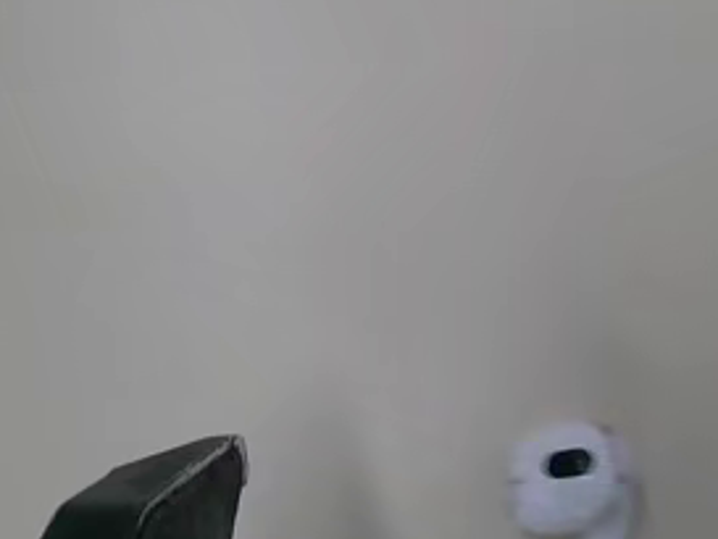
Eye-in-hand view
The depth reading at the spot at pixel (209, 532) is 9.1 cm.
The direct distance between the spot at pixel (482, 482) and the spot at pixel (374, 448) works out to 1.7 cm.
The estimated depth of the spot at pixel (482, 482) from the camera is 14.7 cm.
